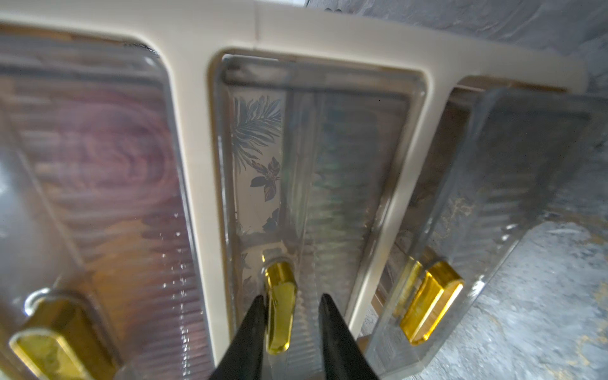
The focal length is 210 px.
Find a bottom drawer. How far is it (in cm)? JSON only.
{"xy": [526, 197], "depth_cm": 10.2}
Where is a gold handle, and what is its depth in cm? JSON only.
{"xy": [279, 306], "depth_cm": 8.4}
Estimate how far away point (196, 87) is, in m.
0.053
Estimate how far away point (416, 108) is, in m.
0.070
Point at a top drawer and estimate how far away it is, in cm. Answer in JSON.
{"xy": [98, 157], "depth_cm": 5.7}
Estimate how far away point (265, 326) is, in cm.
8.7
